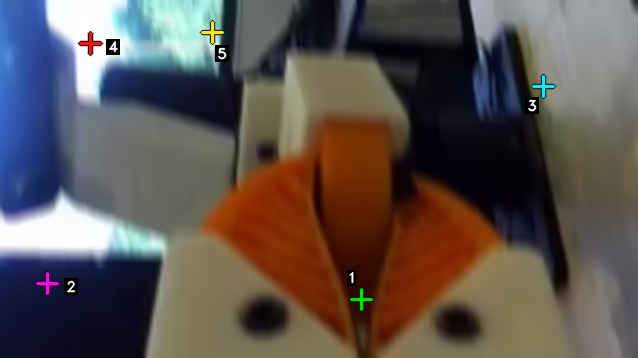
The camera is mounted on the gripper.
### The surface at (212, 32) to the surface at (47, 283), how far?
It's about 1.68 metres.

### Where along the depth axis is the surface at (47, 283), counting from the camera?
The surface at (47, 283) sits about 2.15 metres away.

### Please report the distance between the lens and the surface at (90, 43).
The depth is 3.30 metres.

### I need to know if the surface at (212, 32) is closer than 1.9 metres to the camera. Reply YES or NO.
NO

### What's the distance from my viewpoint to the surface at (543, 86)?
Around 0.43 metres.

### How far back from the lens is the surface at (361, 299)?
Somewhere near 0.18 metres.

